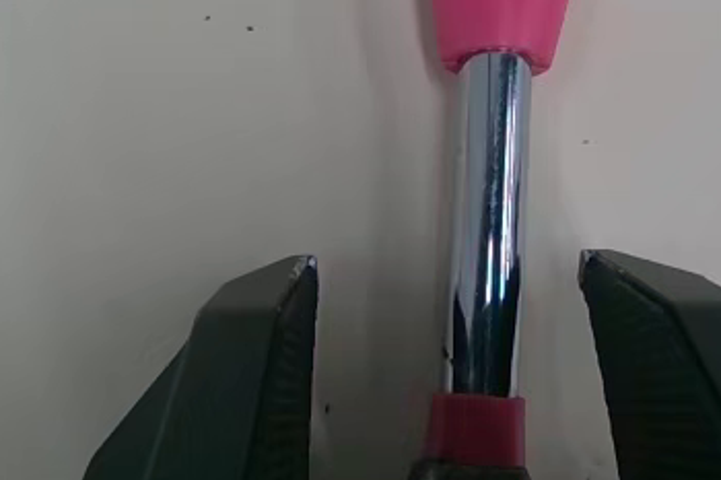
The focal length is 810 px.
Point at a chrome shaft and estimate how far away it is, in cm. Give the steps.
Location: (483, 275)
Edges: (479, 393), (497, 53)
Apparent size = √((497 - 479)² + (393 - 53)²) = 340 px
Real size ≈ 4.4 cm
Depth = focal length × real size / apparent size = 810 × 4.4 / 340 = 10.5 cm
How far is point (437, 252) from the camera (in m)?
0.105
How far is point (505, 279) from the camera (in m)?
0.104
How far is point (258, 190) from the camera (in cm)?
10.8
